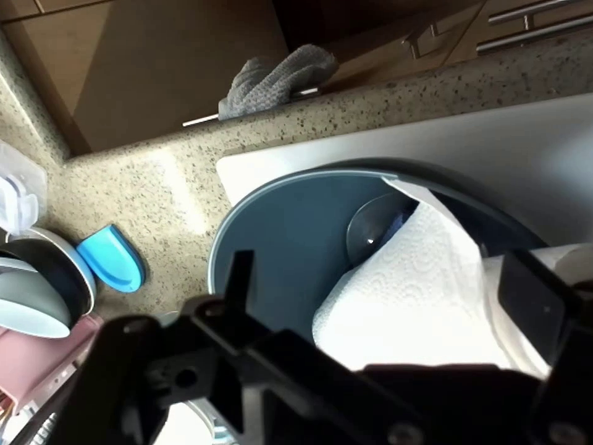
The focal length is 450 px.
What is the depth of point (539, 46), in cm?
31.6
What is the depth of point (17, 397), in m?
0.69
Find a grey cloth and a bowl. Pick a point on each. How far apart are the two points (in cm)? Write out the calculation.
Grey cloth: pixel (265, 84), depth ≈ 51.1 cm
Bowl: pixel (34, 251), depth ≈ 66.3 cm
Offset in the image plane ≈ 40.0 cm
Depth offset = 66.3 − 51.1 = 15.2 cm
Distance = √(offset in the image plane² + depth offset²) = √(40.0² + 15.2²) = 42.8 cm
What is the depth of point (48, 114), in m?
0.61
